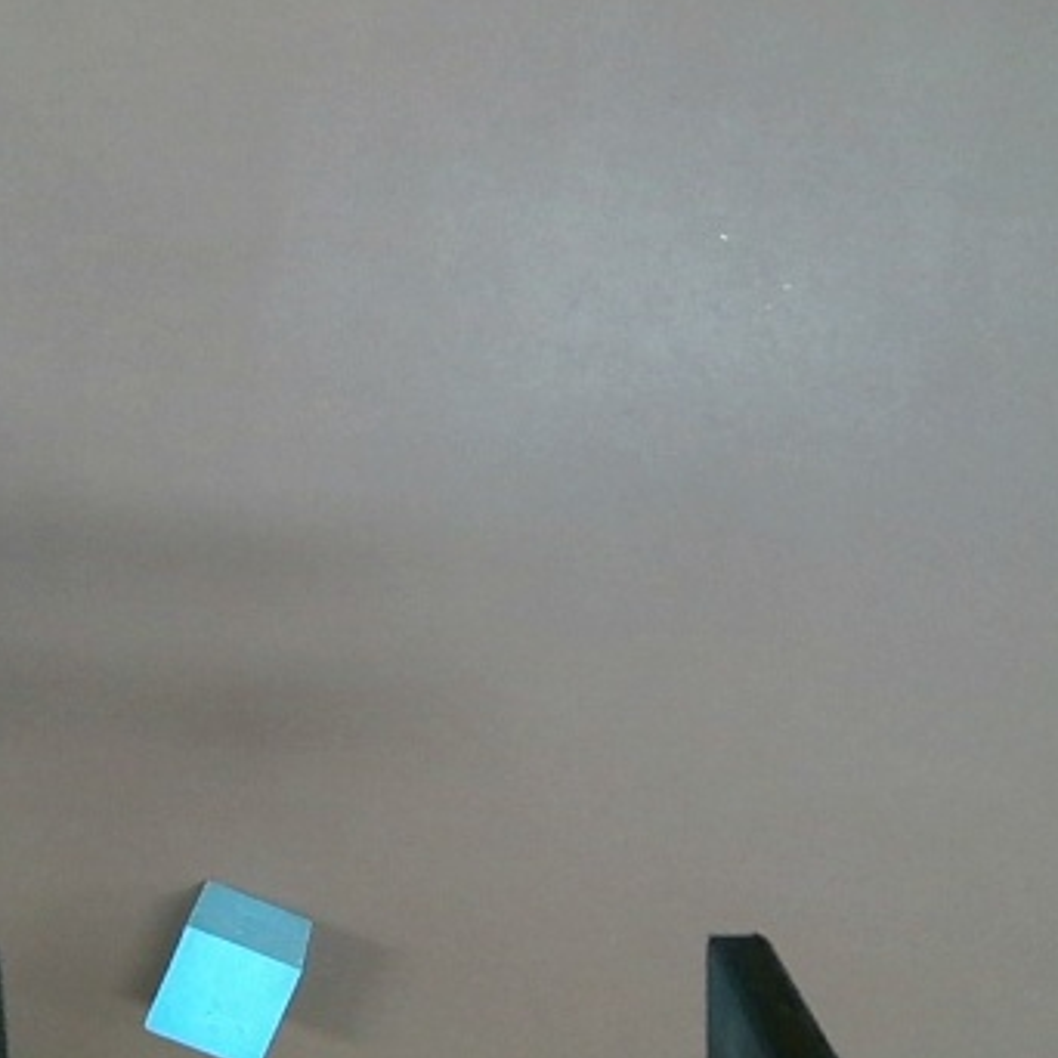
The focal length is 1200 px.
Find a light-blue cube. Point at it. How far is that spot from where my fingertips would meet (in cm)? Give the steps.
Where the fingertips would meet: at (357, 954), depth ≈ 16.4 cm
Light-blue cube: at (239, 954), depth ≈ 58.7 cm
Ahead = object depth - fingertip depth = 58.7 - 16.4 = 42.3 cm
Right of the fingertips ≈ -8.6 cm
Down from the fingertips ≈ 15.5 cm
Total distance = √(ahead² + right² + down²) = √(42.3² + (-8.6)² + 15.5²) = 45.9 cm
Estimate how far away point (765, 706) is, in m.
0.632
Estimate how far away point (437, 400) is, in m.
0.616
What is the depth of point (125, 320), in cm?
61.1
